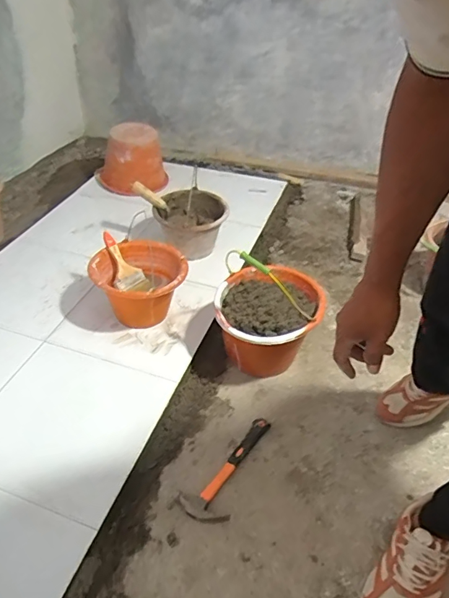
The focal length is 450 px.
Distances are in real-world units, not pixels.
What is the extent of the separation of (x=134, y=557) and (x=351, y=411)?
2.031 feet

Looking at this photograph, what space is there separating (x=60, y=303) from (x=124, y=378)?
1.181ft

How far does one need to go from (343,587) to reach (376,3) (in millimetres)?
1956

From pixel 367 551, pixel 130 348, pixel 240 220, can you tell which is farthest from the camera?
pixel 240 220

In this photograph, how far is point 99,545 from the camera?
0.80 metres

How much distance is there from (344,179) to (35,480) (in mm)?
1817

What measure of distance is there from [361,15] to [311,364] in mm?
1489

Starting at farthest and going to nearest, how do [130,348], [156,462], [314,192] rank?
[314,192], [130,348], [156,462]

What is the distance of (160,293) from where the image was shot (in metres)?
1.16

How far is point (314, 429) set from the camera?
107.4 centimetres

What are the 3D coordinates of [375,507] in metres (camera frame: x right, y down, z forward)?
(0.307, 0.429, 0.919)

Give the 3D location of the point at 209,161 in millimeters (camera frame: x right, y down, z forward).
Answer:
(-81, -660, 2292)

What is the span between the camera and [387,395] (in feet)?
3.58

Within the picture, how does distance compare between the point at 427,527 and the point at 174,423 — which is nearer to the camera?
the point at 427,527

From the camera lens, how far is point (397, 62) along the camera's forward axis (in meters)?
1.81

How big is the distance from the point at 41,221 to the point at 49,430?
0.98 meters

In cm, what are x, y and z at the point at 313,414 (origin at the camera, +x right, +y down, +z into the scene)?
(21.5, 28.7, 111.6)

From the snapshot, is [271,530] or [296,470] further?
[296,470]

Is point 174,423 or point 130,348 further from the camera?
point 130,348

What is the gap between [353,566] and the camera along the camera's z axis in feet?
2.72

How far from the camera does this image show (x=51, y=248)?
5.121 feet

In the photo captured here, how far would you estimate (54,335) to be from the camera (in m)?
1.22

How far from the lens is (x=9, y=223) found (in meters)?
1.75
